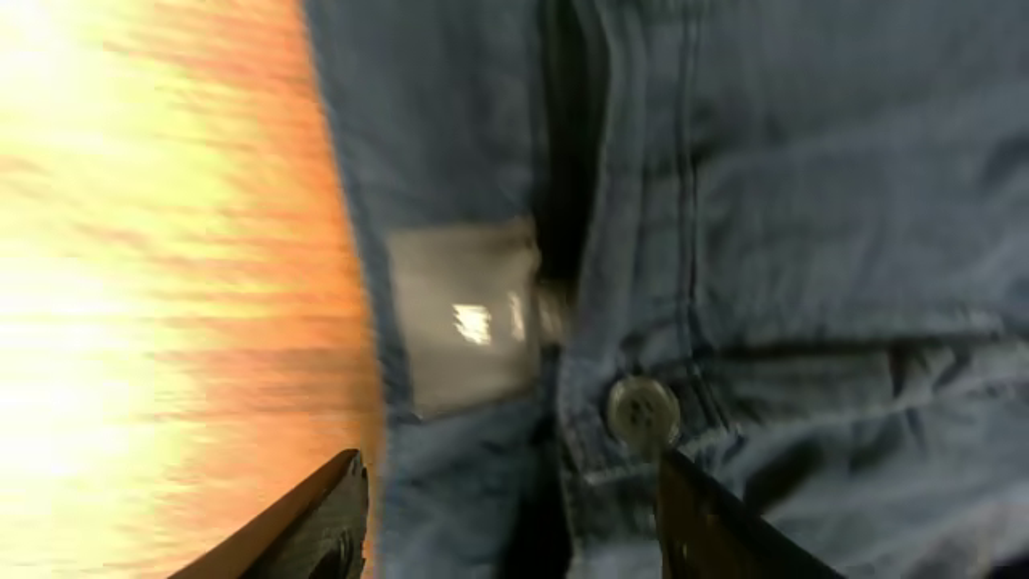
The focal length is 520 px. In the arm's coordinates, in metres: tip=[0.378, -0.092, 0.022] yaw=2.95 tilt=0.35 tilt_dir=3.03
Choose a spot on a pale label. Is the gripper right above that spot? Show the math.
Pale label: pixel (463, 316)
Going straight down, the gripper lands at: (469, 388)
Gap right in the image ~ 0.000 m
Gap up in the image ~ 0.018 m
Image right, in the arm's axes = (cos(yaw), sin(yaw)) = (cos(2.95), sin(2.95)) = (-0.982, 0.190)
Image up, in the arm's axes = (-sin(yaw), cos(yaw)) = (-0.190, -0.982)
Move = gap right * image right + gap up * image up = 0.000 * (-0.982, 0.190) + 0.018 * (-0.190, -0.982) = (-0.003, -0.018) m
Goal = tip + move = (0.378, -0.092) + (-0.003, -0.018) = (0.375, -0.110) m
Distance to move = sqrt((-0.003)**2 + (-0.018)**2) = 0.018 m
Lined up (within 0.02 m)? 0.018 < 0.02, so yes
